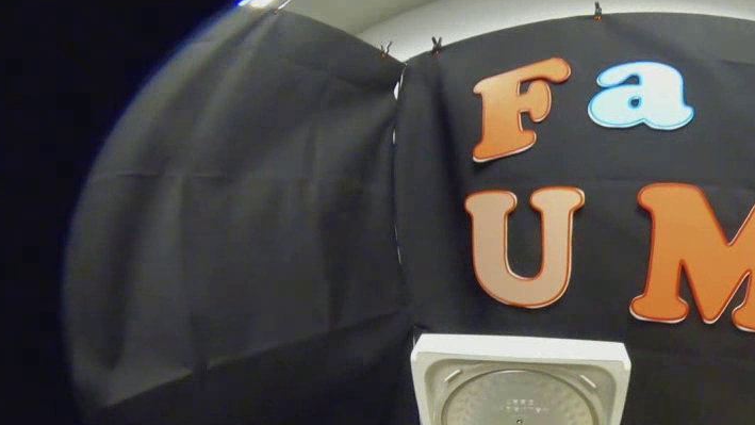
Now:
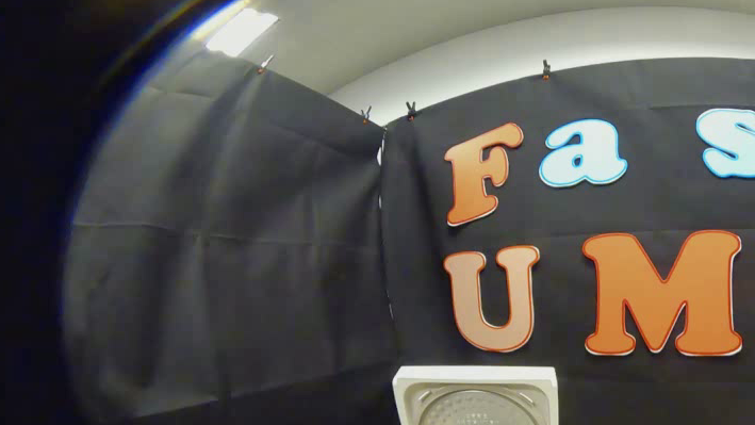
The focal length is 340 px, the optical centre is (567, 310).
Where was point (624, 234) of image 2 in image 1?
[688, 186]
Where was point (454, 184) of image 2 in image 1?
[483, 117]
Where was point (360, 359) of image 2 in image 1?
[359, 312]
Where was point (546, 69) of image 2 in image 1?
[598, 11]
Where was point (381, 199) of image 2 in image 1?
[396, 134]
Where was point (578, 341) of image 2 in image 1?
[622, 302]
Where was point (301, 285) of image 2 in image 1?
[297, 228]
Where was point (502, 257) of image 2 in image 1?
[537, 198]
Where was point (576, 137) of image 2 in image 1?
[634, 78]
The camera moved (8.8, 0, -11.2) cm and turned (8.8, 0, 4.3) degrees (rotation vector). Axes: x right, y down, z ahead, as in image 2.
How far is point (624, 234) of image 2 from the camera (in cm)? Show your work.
Same point in image 1: (688, 186)
Lens distortion: too large to triangulate
Estimated depth: about 74.0 cm
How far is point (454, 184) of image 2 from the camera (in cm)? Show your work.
Same point in image 1: (483, 117)
Lens distortion: too large to triangulate
Estimated depth: about 95.2 cm
